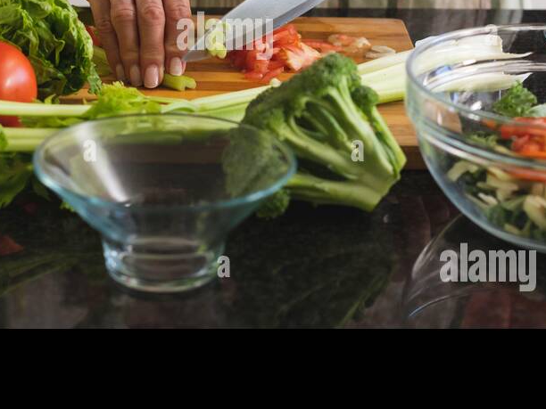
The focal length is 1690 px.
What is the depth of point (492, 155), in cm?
97.9
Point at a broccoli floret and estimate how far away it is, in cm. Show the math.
Pixel: (330, 134)
Endpoints: (290, 80), (380, 200)
Span in the image = √((380 − 290)² + (200 − 80)²) = 150 px
Real span ≈ 9.2 cm
Distance = focal length × real span / span in the image = 1690 × 9.2 / 150 = 103.7 cm
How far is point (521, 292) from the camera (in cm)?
97.8
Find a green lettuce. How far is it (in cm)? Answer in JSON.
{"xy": [36, 32], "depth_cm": 122.4}
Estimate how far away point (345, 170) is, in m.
1.039
